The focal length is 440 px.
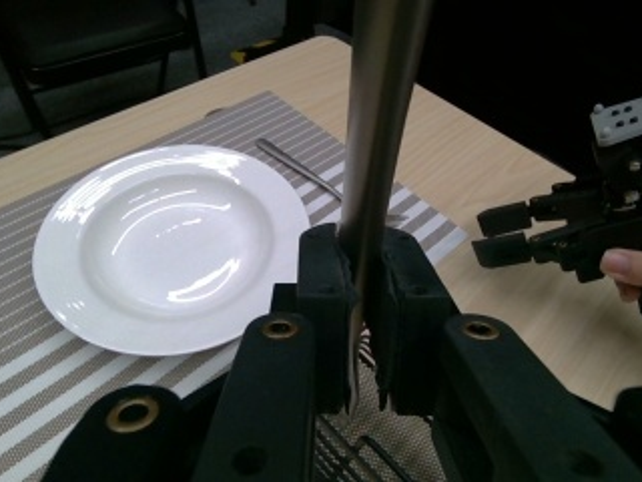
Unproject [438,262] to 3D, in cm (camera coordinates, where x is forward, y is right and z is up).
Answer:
(39.8, 10.7, -1.9)

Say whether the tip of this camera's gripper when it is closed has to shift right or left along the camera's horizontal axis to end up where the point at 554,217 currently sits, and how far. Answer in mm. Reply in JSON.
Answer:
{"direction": "right", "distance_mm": 181}

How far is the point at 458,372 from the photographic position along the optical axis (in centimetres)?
6.8

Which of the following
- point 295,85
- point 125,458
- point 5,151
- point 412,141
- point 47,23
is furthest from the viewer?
point 5,151

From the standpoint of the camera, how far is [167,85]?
1.549 m

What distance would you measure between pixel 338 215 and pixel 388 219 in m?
0.049

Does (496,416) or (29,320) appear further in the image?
(29,320)

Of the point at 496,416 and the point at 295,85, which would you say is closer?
the point at 496,416

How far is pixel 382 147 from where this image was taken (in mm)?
74

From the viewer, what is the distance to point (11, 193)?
39.7 centimetres

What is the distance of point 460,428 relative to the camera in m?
0.073

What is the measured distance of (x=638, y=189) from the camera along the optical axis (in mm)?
274

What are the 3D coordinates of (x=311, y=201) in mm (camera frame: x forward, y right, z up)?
(427, -9, 38)

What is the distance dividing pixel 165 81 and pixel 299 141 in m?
1.253

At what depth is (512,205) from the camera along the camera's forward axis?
36.7 centimetres

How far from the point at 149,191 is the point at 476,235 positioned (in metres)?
0.309

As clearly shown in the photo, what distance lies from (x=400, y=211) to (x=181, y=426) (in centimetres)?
38.7

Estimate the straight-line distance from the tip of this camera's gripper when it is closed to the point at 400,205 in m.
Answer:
0.334

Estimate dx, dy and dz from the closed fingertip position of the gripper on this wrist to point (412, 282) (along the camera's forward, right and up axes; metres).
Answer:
(-0.029, 0.008, -0.001)

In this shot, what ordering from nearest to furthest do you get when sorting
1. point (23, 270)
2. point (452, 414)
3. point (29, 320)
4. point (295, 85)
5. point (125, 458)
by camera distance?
point (125, 458) → point (452, 414) → point (29, 320) → point (23, 270) → point (295, 85)

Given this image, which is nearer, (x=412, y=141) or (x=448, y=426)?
(x=448, y=426)

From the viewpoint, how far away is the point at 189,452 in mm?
63

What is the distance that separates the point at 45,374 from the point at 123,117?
0.975ft

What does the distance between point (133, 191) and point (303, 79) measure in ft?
0.936

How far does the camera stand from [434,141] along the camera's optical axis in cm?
50.8

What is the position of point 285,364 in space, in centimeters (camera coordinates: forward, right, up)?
(6.4, -0.5, -1.8)

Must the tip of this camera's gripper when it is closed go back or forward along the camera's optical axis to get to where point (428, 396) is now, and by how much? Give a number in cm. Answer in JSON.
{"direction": "back", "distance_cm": 2.9}
